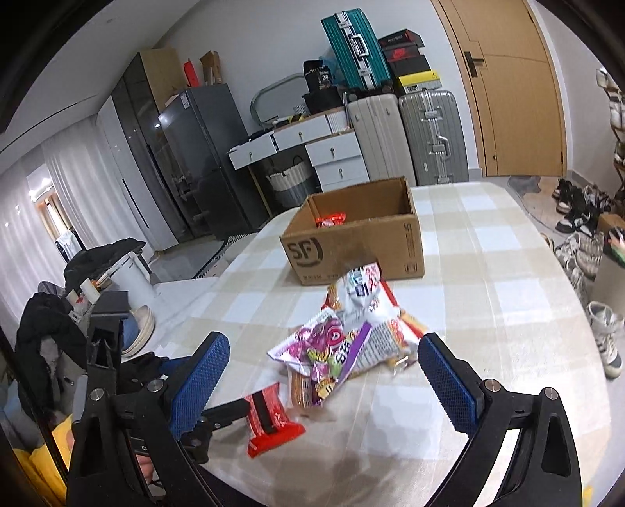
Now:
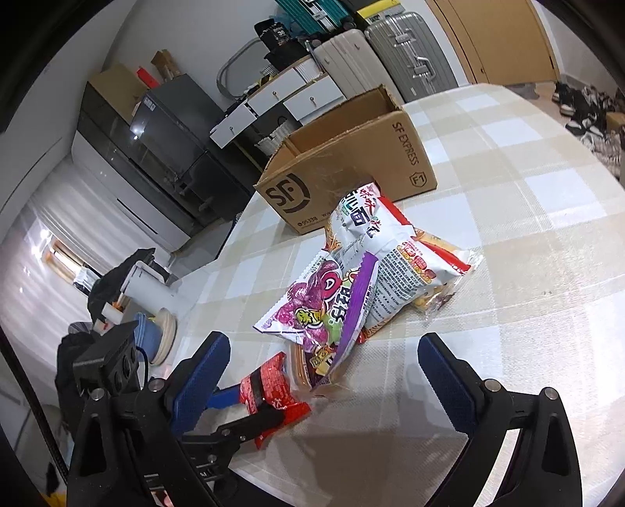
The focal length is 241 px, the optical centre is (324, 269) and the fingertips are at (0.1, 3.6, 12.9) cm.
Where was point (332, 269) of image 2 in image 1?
[337, 326]
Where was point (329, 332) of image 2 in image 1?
[331, 369]
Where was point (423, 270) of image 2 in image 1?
[400, 340]
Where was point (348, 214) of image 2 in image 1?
[353, 286]
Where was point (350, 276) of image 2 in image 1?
[351, 334]
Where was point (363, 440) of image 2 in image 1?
[335, 454]
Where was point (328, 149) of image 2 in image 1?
[350, 229]
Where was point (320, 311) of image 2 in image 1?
[323, 353]
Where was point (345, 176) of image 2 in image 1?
[355, 251]
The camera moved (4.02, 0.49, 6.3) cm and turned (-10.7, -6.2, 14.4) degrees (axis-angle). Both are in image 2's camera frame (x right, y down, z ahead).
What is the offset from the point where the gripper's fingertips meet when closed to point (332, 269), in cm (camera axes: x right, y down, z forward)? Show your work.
Match in image 1: (337, 326)
Lens distortion: small
Without the rotation = (337, 326) rotated by (10.7, 6.2, -14.4) degrees = (371, 273)
Disparity in x = 371 − 332 = 39 px
Pixels from centre = 371 − 324 = 47 px
Depth = (focal length × move right − pixels from centre × move ahead) / disparity = (241 × 4.02 − 47 × 6.3) / 39 = (968.82 − 296.1) / 39 = 672.72 / 39 = 17.2 cm
Right of the camera = (x − centre x) × depth / focal length = (332 − 324) × 17.2 / 241 = 0.6 cm
Down from the camera = (y − centre y) × depth / focal length = (269 − 269) × 17.2 / 241 = 0.0 cm
Offset = (right, down, depth) − fingertips = (0.6, 0.0, 17.2) − (0.1, 3.6, 12.9) = (0.5, -3.6, 4.3) cm
Is that point where the fingertips would close? no
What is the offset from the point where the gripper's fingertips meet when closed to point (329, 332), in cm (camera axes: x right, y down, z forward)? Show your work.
Match in image 1: (331, 369)
Lens distortion: small
Without the rotation = (331, 369) rotated by (10.7, 6.2, -14.4) degrees = (374, 313)
Disparity in x = 374 − 329 = 45 px
Pixels from centre = 374 − 324 = 50 px
Depth = (focal length × move right − pixels from centre × move ahead) / disparity = (241 × 4.02 − 50 × 6.3) / 45 = (968.82 − 315) / 45 = 653.82 / 45 = 14.5 cm
Right of the camera = (x − centre x) × depth / focal length = (329 − 324) × 14.5 / 241 = 0.3 cm
Down from the camera = (y − centre y) × depth / focal length = (332 − 269) × 14.5 / 241 = 3.8 cm
Offset = (right, down, depth) − fingertips = (0.3, 3.8, 14.5) − (0.1, 3.6, 12.9) = (0.2, 0.2, 1.6) cm
Is that point where the fingertips would close? maybe
